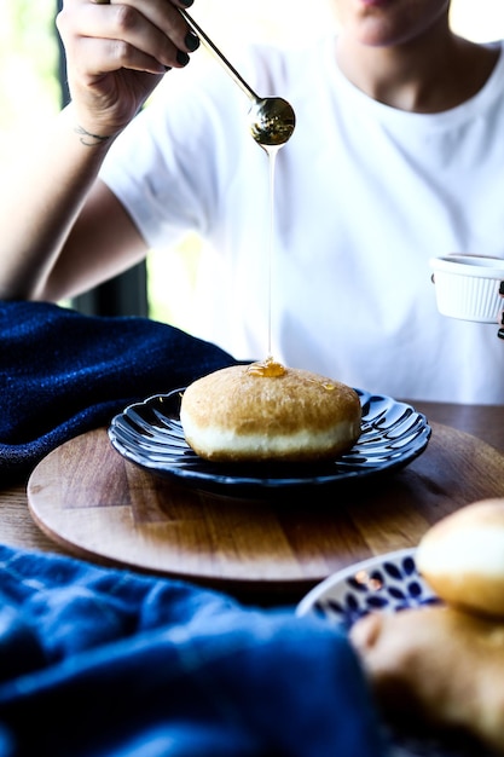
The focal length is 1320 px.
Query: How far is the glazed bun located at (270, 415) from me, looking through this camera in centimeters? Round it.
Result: About 70cm
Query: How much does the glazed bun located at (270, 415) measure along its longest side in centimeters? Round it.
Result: About 10cm
